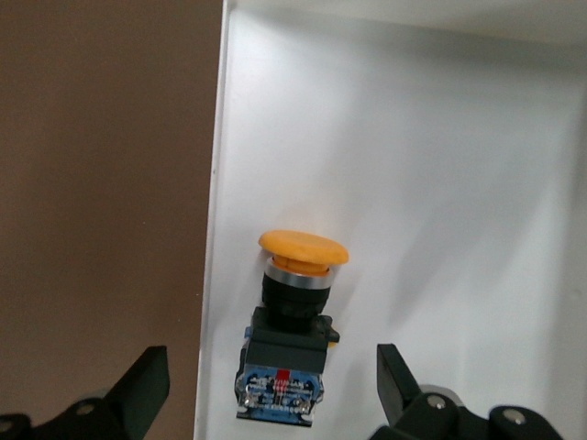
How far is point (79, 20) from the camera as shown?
1.127ft

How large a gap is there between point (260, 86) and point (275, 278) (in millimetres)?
92

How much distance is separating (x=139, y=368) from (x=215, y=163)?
0.095 metres

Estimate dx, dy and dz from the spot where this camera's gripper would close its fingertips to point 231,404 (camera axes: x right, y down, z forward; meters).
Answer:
(-0.023, 0.036, 0.021)

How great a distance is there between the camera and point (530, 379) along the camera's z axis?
194 mm

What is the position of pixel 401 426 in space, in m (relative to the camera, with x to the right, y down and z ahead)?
(0.027, 0.052, 0.090)

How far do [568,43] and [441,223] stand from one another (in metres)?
0.107

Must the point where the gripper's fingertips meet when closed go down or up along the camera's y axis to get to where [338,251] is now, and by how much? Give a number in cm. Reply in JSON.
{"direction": "up", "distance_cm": 4.7}

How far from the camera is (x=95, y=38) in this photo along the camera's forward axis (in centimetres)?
34.6

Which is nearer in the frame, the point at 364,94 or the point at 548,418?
the point at 364,94

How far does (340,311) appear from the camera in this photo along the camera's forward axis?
0.601ft

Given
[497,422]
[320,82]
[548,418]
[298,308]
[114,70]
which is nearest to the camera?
[497,422]

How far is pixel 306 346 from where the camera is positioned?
0.497 ft

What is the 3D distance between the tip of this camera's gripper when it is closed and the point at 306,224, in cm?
6.2

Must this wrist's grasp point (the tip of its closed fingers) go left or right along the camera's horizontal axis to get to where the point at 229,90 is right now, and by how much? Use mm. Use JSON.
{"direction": "left", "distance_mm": 21}

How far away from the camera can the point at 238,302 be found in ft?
0.589

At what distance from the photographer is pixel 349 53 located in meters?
0.172

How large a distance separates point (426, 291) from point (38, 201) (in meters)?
0.368

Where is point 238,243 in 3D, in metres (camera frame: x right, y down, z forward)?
(-0.028, 0.011, 0.177)

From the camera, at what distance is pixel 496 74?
177 millimetres

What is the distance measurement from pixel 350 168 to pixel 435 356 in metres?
0.110

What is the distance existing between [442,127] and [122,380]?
17.8 centimetres

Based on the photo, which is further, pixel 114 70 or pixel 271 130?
pixel 114 70

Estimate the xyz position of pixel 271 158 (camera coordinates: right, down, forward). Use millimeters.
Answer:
(-12, -31, 175)

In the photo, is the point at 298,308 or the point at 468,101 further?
the point at 468,101

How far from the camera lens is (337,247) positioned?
15.7 centimetres

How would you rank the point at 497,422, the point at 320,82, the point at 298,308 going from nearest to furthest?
the point at 497,422
the point at 298,308
the point at 320,82
